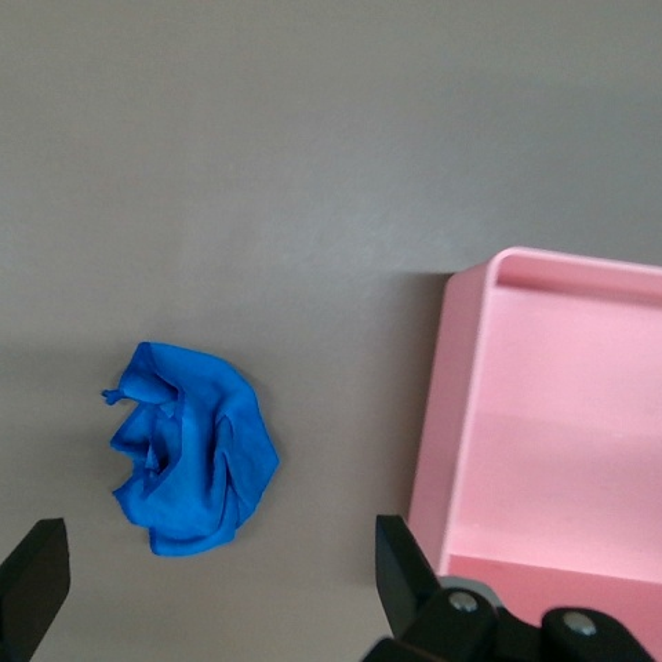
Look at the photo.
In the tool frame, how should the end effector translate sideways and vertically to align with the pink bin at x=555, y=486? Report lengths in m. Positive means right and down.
[+0.247, +0.089]
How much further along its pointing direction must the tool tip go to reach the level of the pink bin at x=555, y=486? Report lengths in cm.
24.1
